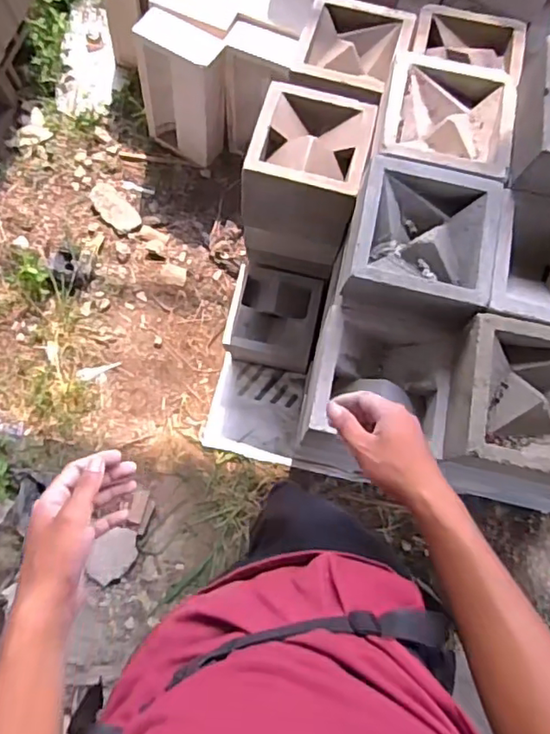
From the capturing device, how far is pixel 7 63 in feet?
4.751

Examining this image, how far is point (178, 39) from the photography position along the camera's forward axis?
48.25 inches

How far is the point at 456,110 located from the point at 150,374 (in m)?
0.965

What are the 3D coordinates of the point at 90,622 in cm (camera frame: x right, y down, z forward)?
(-42.7, 57.8, 138.4)

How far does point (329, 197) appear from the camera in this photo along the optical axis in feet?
3.235

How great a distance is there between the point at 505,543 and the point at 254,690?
1185 millimetres

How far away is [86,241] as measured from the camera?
1.516 m

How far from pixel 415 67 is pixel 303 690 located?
0.873 metres

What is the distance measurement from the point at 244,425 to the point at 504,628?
101.9 cm

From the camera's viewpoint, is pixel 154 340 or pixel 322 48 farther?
pixel 154 340

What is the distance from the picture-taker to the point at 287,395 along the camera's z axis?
1453mm

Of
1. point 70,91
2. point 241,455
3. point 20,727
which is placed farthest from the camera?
point 70,91

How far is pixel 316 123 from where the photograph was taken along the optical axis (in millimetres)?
986

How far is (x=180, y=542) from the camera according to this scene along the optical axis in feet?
4.648

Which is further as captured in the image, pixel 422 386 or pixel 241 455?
pixel 241 455

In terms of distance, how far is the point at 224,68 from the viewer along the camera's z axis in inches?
50.75

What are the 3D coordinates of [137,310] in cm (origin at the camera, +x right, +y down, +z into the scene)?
(-37.0, -15.6, 151.3)

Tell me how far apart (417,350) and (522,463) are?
24.2cm

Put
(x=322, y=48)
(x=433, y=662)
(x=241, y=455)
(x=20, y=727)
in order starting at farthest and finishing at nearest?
(x=241, y=455)
(x=322, y=48)
(x=433, y=662)
(x=20, y=727)

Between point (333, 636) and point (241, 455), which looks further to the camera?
point (241, 455)

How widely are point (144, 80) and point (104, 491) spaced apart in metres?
1.183

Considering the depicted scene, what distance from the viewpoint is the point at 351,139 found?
97.5 cm

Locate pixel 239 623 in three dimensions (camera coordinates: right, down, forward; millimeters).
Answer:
(-29, 199, 478)
